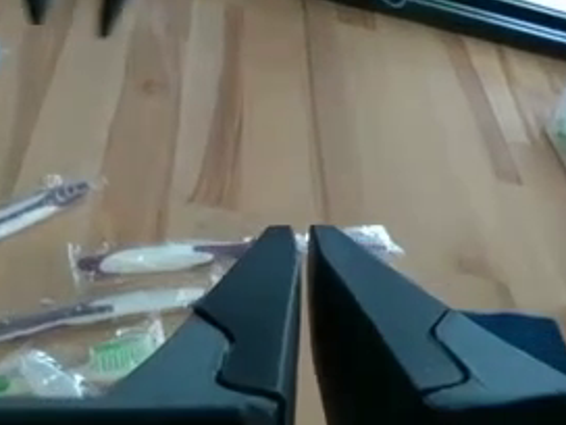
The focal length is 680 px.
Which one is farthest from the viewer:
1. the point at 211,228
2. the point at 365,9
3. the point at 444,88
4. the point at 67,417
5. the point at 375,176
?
the point at 365,9

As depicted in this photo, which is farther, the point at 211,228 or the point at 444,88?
the point at 444,88

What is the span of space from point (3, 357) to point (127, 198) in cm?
11.8

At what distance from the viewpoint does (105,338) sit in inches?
12.84

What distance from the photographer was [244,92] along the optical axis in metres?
0.488

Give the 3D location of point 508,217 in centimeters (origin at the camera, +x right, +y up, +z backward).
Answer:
(15.9, -0.3, -48.9)

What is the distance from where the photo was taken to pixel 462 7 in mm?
659

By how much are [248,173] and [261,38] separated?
160 mm

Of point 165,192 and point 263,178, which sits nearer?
point 165,192

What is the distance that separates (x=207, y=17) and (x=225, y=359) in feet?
1.660

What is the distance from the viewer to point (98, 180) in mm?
391

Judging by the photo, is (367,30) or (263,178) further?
(367,30)

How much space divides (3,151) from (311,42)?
0.279m

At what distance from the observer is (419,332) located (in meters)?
0.072

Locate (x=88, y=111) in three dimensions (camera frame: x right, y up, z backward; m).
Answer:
(-0.125, 0.065, -0.426)

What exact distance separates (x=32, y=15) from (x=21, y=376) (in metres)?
0.171

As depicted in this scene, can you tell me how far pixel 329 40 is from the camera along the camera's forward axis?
0.573 m

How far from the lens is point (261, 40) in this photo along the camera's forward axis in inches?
21.33

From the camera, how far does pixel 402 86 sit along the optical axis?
0.560 metres

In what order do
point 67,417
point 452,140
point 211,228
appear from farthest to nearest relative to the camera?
point 452,140 → point 211,228 → point 67,417

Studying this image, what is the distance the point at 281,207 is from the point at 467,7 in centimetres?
36.0

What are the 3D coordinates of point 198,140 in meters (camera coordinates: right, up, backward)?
(-0.056, 0.048, -0.441)

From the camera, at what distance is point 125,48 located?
48.1cm
